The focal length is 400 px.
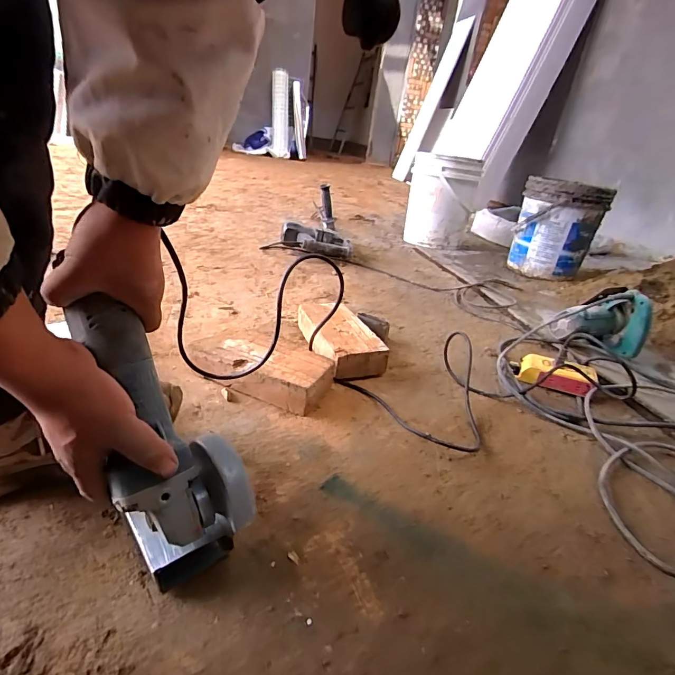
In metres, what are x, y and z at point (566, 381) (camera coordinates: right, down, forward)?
(0.504, 0.097, 0.882)

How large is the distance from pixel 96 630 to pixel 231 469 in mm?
181

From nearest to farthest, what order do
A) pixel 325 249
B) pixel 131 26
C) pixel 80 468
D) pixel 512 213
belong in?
pixel 131 26 → pixel 80 468 → pixel 325 249 → pixel 512 213

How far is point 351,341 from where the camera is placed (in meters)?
0.78

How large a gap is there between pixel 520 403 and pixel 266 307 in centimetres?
62.3

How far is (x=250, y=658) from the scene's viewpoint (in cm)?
35.6

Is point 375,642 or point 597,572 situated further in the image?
point 597,572

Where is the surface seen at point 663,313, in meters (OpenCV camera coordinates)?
(1.114, -0.082, 1.372)

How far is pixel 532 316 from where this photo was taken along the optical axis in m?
1.26

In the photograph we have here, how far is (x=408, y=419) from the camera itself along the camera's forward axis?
699mm

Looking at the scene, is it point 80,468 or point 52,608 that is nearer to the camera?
point 80,468

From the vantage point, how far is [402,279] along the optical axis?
1395mm

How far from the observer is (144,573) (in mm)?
406

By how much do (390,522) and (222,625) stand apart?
225mm

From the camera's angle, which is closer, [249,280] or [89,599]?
[89,599]

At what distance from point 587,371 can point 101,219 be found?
3.035ft

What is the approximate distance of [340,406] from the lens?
0.70 meters

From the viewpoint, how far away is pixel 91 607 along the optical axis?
36.9 centimetres

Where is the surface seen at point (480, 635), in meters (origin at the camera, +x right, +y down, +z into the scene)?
(0.149, 0.310, 0.419)

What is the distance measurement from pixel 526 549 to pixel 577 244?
147.0cm

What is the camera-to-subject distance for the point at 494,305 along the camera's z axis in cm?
125.9

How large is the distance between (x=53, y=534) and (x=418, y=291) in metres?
1.13

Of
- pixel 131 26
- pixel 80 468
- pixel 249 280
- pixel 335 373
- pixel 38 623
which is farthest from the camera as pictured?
pixel 249 280
